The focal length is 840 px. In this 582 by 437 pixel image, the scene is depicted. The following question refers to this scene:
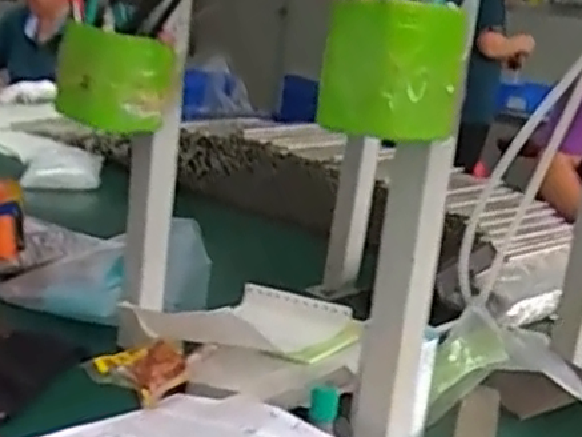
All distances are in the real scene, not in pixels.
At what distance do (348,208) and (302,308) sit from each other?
0.526ft

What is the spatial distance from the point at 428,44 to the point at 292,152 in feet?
3.076

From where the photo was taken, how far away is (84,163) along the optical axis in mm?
1698

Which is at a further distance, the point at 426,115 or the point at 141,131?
the point at 141,131

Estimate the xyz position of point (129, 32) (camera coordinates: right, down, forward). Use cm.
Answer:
(-14.4, -16.6, 74.6)

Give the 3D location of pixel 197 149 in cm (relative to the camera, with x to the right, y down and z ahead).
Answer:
(-17.6, -12.9, 157.8)

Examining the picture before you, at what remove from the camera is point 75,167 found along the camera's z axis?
1662 mm

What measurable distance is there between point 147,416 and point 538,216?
0.805 meters

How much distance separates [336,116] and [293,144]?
0.940 meters

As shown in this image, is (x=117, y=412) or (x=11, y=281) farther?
(x=11, y=281)

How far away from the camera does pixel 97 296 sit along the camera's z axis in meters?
0.879

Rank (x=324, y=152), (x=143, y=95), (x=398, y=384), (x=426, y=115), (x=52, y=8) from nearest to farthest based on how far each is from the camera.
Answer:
(x=426, y=115)
(x=398, y=384)
(x=143, y=95)
(x=324, y=152)
(x=52, y=8)

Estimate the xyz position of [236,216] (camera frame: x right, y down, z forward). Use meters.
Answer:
(-0.094, -0.003, 1.435)

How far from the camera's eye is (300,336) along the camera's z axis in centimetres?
94.4

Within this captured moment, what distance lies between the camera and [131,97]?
28.42 inches

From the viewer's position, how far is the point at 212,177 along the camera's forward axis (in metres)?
1.655

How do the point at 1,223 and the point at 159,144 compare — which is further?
the point at 1,223

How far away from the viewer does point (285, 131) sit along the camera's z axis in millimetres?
1531

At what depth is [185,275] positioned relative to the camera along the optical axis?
37.19 inches

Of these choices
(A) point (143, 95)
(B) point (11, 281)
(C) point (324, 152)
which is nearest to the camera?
(A) point (143, 95)

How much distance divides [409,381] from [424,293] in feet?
0.239

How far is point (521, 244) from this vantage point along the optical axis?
1243mm

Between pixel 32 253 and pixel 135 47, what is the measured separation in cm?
42.1
